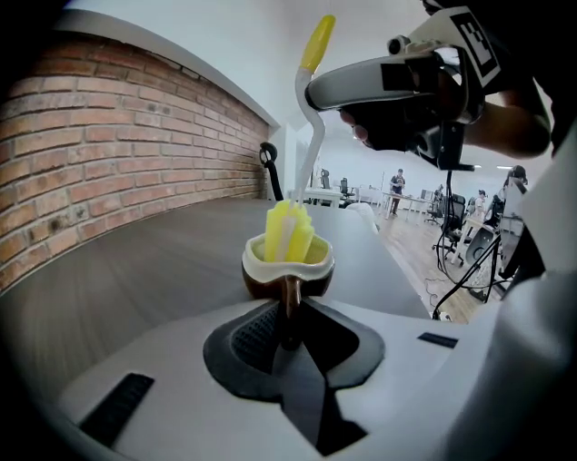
Depth estimate for the spot at pixel column 194, row 280, please. Use cm. Roughly is fine. 17 cm
distance from camera to the spot at pixel column 413, row 213? Use cm. Roughly is fine. 522 cm
I want to know how far the spot at pixel column 374, row 258 is from the camera. Use cm. Roughly is fine. 24 cm
Which of the two, the spot at pixel column 262, row 141 or the spot at pixel column 400, row 254, is further from the camera? The spot at pixel column 400, row 254
